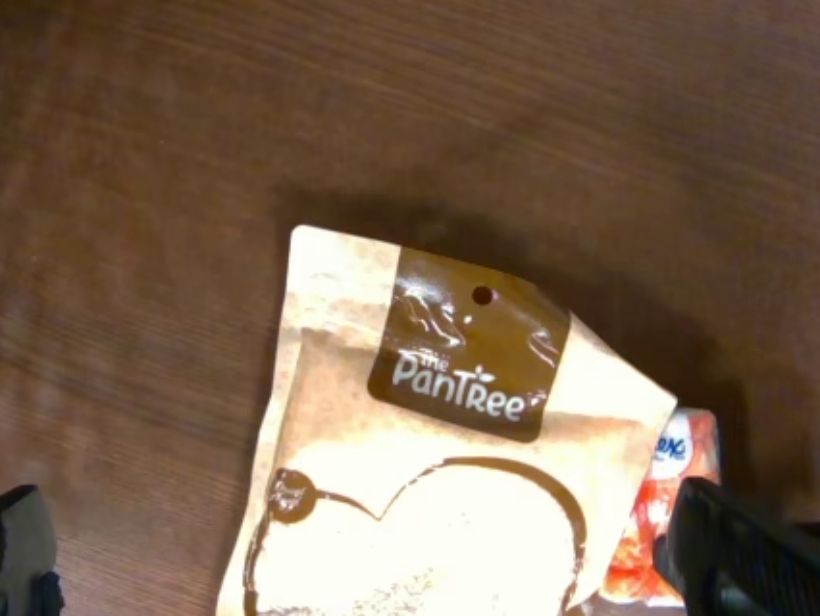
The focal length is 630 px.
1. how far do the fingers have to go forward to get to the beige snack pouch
0.128 m
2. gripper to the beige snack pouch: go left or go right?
right
